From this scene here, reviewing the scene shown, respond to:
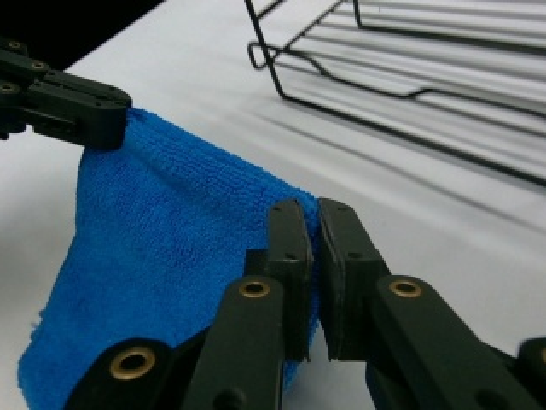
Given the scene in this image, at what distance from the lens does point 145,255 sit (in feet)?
0.560

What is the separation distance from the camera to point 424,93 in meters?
0.251

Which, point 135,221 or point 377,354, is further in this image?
point 135,221

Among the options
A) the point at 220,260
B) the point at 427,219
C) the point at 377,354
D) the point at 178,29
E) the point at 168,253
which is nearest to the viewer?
the point at 377,354

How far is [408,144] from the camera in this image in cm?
22.7

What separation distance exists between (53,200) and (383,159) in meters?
0.261

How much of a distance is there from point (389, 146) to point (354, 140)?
2.4 centimetres

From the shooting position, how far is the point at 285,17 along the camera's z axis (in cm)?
38.4

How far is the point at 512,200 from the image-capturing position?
7.21 inches

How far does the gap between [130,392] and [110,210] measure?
0.485 ft

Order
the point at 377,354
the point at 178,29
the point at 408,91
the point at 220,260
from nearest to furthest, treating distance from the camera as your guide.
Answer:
the point at 377,354
the point at 220,260
the point at 408,91
the point at 178,29

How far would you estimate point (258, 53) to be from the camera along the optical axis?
35.4cm

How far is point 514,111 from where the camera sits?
0.217m

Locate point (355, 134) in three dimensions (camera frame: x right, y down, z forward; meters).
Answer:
(0.055, -0.047, 0.246)

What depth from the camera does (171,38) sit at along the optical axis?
0.440m

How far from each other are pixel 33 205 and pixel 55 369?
17.6 centimetres

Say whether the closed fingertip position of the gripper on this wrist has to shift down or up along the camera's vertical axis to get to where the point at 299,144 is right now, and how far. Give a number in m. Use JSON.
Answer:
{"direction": "up", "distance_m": 0.048}

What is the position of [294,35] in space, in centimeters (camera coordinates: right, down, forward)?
(2.0, -16.3, 35.5)

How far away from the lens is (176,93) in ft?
1.162

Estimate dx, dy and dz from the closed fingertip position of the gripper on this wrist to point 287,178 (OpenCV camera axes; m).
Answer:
(0.000, -0.023, 0.127)

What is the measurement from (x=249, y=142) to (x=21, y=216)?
202 millimetres

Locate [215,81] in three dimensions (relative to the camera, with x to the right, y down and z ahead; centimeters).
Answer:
(-5.3, -11.6, 34.7)

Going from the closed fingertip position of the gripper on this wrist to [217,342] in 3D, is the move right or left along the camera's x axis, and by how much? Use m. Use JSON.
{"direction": "left", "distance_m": 0.018}

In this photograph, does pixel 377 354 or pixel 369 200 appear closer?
pixel 377 354

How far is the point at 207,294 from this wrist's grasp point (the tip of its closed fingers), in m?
0.056

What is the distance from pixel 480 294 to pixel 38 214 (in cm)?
31.5
